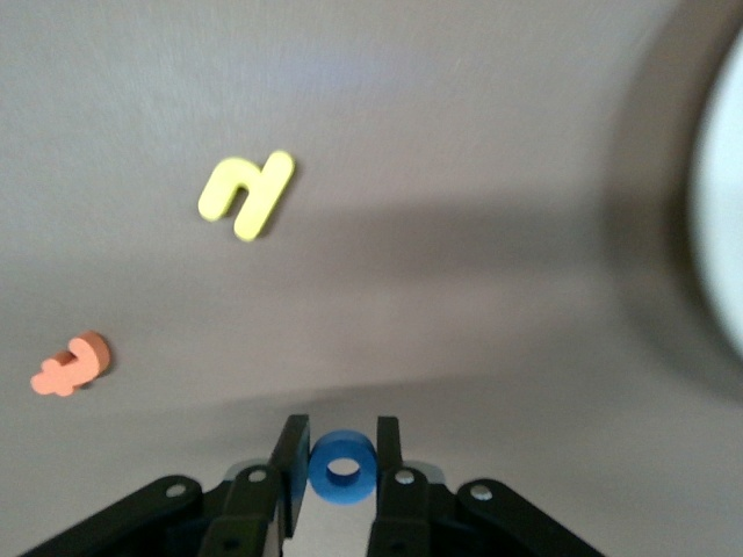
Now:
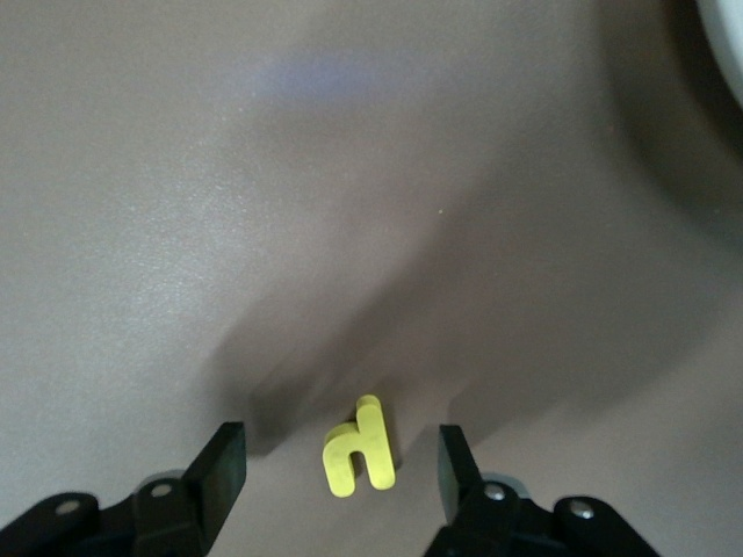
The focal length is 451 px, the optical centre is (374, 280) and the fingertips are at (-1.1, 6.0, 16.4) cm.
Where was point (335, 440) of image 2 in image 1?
[236, 161]
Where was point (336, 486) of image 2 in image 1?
[204, 204]
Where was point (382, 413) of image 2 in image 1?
[291, 173]
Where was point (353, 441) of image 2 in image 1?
[249, 177]
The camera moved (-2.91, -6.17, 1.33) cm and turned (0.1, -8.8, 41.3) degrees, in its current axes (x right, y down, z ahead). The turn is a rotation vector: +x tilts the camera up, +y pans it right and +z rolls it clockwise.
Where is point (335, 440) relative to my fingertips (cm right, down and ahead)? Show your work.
Same point in image 1: (236, 161)
Lens distortion: small
Without the rotation = (236, 161) rotated by (-0.1, 8.8, -41.3) degrees = (262, 259)
Shift in y = 259 - 440 = -181 px
Pixels from centre = 259 - 280 = -21 px
Depth = (focal length × move down - pixels from centre × move ahead) / shift = (451 × (-6.17) - (-21) × 1.33) / (-181) = (-2782.67 - (-27.93)) / (-181) = -2754.74 / (-181) = 15.2 cm
Right of the camera = (x - centre x) × depth / focal length = (335 - 374) × 15.2 / 451 = -1.3 cm
Down from the camera = (y - centre y) × depth / focal length = (440 - 280) × 15.2 / 451 = 5.4 cm
Offset = (right, down, depth) - fingertips = (-1.3, 5.4, 15.2) - (-1.1, 6.0, 16.4) = (-0.2, -0.6, -1.2) cm
Would the fingertips close on that exact spot? yes
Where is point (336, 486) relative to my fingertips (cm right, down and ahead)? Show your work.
Same point in image 1: (204, 204)
Lens distortion: small
Without the rotation = (204, 204) rotated by (-0.1, 8.8, -41.3) degrees = (267, 310)
Shift in y = 310 - 486 = -176 px
Pixels from centre = 310 - 280 = 30 px
Depth = (focal length × move down - pixels from centre × move ahead) / shift = (451 × (-6.17) - 30 × 1.33) / (-176) = (-2782.67 - 39.9) / (-176) = -2822.57 / (-176) = 16.0 cm
Right of the camera = (x - centre x) × depth / focal length = (336 - 374) × 16.0 / 451 = -1.3 cm
Down from the camera = (y - centre y) × depth / focal length = (486 - 280) × 16.0 / 451 = 7.3 cm
Offset = (right, down, depth) - fingertips = (-1.3, 7.3, 16.0) - (-1.1, 6.0, 16.4) = (-0.2, 1.3, -0.4) cm
Would the fingertips close on that exact spot? maybe
